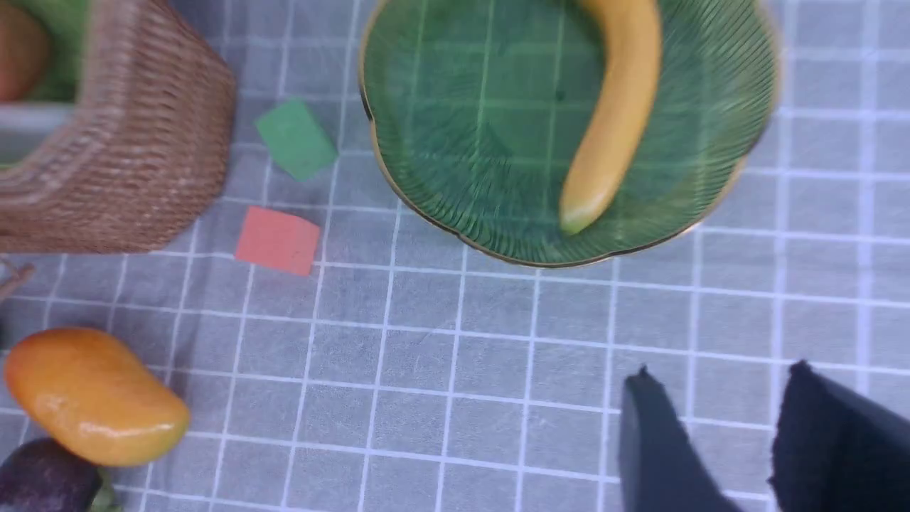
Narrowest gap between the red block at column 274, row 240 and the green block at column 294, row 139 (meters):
0.030 m
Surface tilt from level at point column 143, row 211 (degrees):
87 deg
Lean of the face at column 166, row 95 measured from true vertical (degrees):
3 deg
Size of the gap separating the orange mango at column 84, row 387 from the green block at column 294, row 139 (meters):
0.150 m
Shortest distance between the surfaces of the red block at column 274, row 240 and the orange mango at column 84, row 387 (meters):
0.089 m
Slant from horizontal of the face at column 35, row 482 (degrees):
30 deg
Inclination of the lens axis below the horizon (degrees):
74 deg
